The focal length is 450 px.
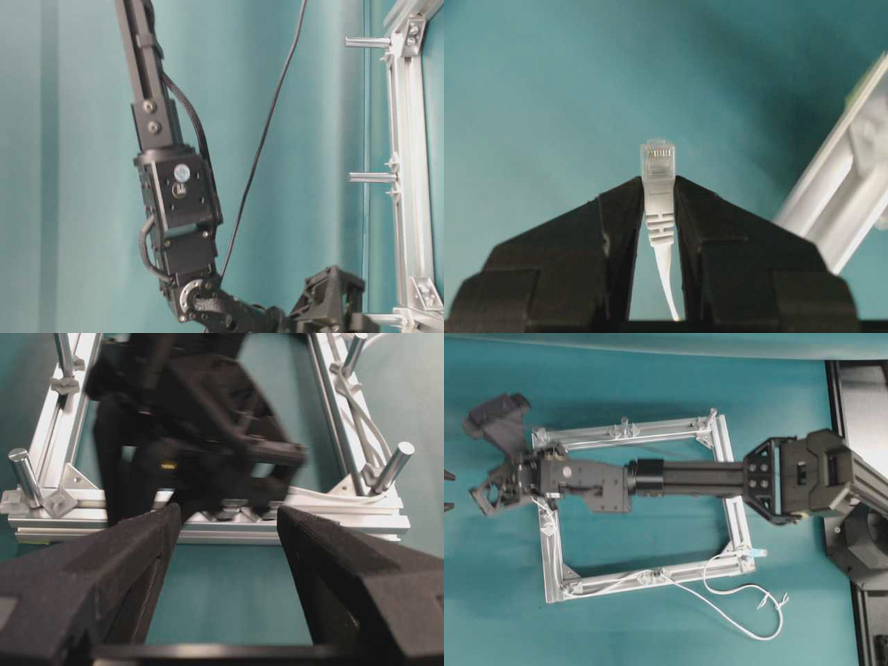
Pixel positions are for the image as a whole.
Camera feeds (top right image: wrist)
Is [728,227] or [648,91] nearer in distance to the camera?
[728,227]

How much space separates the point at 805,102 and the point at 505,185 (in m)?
0.16

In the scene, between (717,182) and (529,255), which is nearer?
(529,255)

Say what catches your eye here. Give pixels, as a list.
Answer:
- cable (660, 180)

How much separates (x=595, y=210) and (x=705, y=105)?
0.420 feet

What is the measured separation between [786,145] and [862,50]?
0.05 metres

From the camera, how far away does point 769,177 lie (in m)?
0.21

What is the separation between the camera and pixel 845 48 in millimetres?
199

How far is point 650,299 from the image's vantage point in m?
0.22

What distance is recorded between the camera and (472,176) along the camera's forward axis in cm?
24.6

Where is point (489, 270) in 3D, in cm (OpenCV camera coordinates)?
(-2.9, 1.6, 7.5)

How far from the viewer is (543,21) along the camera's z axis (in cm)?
23.5

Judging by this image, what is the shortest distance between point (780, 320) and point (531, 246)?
45 mm

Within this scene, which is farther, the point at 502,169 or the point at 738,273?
the point at 502,169

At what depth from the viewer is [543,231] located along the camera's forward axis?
88 mm

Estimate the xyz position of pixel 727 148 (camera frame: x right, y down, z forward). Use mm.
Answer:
(30, -12, 214)

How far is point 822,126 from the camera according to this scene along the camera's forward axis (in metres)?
0.20
